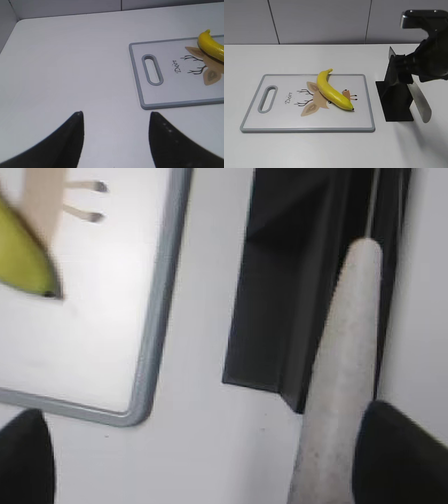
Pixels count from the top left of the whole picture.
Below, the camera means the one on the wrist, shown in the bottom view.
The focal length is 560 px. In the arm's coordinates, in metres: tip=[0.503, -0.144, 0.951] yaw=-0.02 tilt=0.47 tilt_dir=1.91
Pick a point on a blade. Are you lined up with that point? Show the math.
Blade: at (337, 413)
Where the gripper would land: (258, 387)
Error right in the image ≈ 0.030 m
Error up in the image ≈ 0.004 m
Image right, in the arm's axes = (cos(yaw), sin(yaw)) = (cos(-0.02), sin(-0.02)) = (1.000, -0.020)
Image up, in the arm's axes = (-sin(yaw), cos(yaw)) = (0.020, 1.000)
Move = error right · image right + error up · image up = 0.030 · (1.000, -0.020) + 0.004 · (0.020, 1.000) = (0.030, 0.003) m
New position = tip + move = (0.503, -0.144) + (0.030, 0.003) = (0.533, -0.141) m
Length of the move = √(0.030² + 0.003²) = 0.030 m
Lined up (within 0.02 m)? 0.030 ≥ 0.02, so no
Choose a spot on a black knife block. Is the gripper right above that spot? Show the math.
Black knife block: at (290, 252)
Where the gripper would land: (258, 387)
Error right in the image ≈ 0.017 m
Error up in the image ≈ 0.069 m
Image right, in the arm's axes = (cos(yaw), sin(yaw)) = (cos(-0.02), sin(-0.02)) = (1.000, -0.020)
Image up, in the arm's axes = (-sin(yaw), cos(yaw)) = (0.020, 1.000)
Move = error right · image right + error up · image up = 0.017 · (1.000, -0.020) + 0.069 · (0.020, 1.000) = (0.018, 0.069) m
New position = tip + move = (0.503, -0.144) + (0.018, 0.069) = (0.521, -0.075) m
Length of the move = √(0.018² + 0.069²) = 0.071 m
Lined up (within 0.02 m)? 0.071 ≥ 0.02, so no
